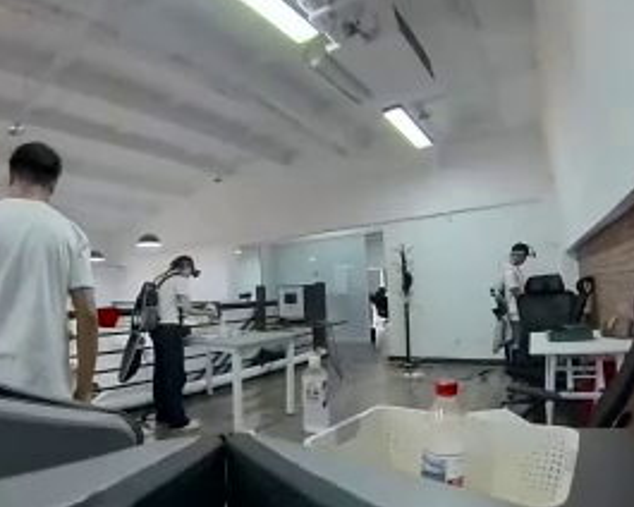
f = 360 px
the basket at (510, 462) distance to camera: 0.5 m.
the spot at (465, 147) camera range: 5.3 m.
the basket at (510, 462) to the spot at (283, 316) straight line: 4.2 m.
measured depth of the spot at (343, 197): 6.1 m.
3D distance between the spot at (388, 75) and the spot at (465, 147): 2.9 m.
closer to viewer the spot at (238, 77) vs the spot at (259, 340): The spot at (259, 340).
